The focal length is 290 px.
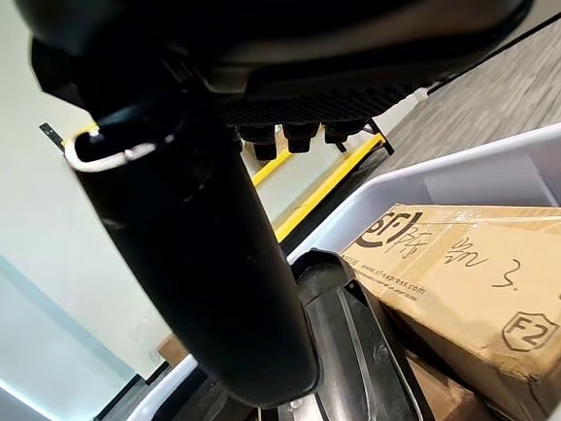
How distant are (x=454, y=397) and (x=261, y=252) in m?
0.242

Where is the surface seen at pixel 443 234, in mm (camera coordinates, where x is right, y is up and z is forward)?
(159, -24, 293)

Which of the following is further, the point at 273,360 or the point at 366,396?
the point at 366,396

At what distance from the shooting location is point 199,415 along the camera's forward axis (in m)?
0.372

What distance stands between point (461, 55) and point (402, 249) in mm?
296

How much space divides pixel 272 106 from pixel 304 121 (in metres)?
0.013

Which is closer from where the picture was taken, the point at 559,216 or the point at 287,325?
the point at 287,325

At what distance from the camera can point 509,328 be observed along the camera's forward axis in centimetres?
17.7

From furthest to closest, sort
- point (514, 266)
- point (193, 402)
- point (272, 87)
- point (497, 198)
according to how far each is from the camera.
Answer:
point (193, 402) > point (497, 198) > point (514, 266) > point (272, 87)

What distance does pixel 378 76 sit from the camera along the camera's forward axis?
0.173 feet

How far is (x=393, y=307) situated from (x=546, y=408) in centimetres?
12.1

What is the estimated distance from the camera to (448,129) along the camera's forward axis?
1.663 metres

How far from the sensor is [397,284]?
11.02 inches

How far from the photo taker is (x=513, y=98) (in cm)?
147.1

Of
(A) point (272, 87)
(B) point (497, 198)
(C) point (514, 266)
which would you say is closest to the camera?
(A) point (272, 87)

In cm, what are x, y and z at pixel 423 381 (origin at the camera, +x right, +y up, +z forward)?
(11.6, -13.9, 23.5)

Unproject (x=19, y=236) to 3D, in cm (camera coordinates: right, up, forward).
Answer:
(-158.2, -15.6, 173.0)

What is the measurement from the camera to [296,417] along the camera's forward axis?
0.837 ft

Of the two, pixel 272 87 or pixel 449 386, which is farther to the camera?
pixel 449 386

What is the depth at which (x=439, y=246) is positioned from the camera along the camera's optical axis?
0.282 m

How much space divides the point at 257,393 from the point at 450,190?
1.040ft

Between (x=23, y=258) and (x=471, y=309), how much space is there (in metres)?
2.292

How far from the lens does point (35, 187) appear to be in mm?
1774
